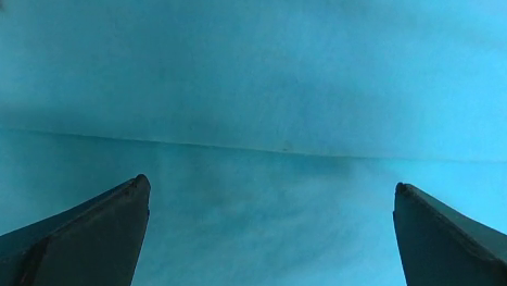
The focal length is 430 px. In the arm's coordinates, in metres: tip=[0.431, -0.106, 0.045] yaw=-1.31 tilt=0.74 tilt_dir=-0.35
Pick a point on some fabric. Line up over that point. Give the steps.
Fabric: pixel (191, 34)
Spot straight below the gripper: (240, 164)
Offset right in the picture ≈ -0.017 m
Offset up in the picture ≈ 0.052 m
Picture right, in the arm's axes = (cos(yaw), sin(yaw)) = (cos(-1.31), sin(-1.31)) = (0.258, -0.966)
Picture up, in the arm's axes = (-sin(yaw), cos(yaw)) = (0.966, 0.258)
Move = offset right × picture right + offset up × picture up = -0.017 × (0.258, -0.966) + 0.052 × (0.966, 0.258) = (0.046, 0.030) m
Goal = tip + move = (0.431, -0.106) + (0.046, 0.030) = (0.477, -0.076) m
Distance to move = √(0.046² + 0.030²) = 0.055 m
Already lined up (within 0.02 m)? 0.055 ≥ 0.02, so no
